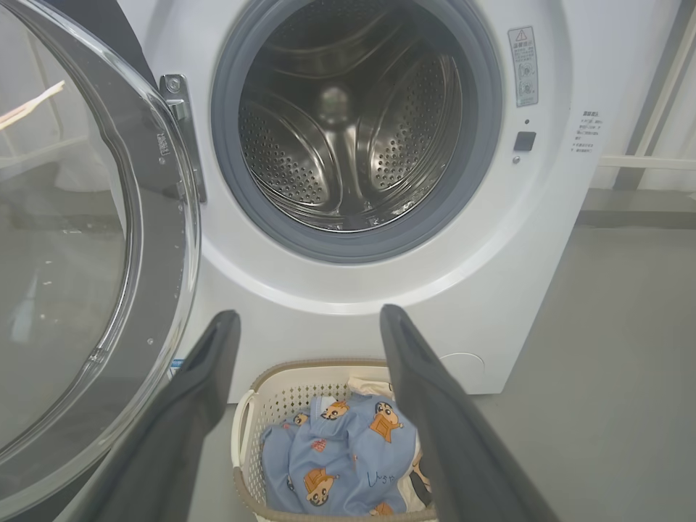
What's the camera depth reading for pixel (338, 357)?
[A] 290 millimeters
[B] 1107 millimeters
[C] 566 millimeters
[C]
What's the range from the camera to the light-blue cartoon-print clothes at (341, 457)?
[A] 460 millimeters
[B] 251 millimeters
[A]
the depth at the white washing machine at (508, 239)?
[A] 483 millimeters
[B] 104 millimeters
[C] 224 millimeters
[A]
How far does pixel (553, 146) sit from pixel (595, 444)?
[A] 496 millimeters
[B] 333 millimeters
[A]
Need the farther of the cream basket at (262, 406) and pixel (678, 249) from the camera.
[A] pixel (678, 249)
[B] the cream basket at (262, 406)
[A]
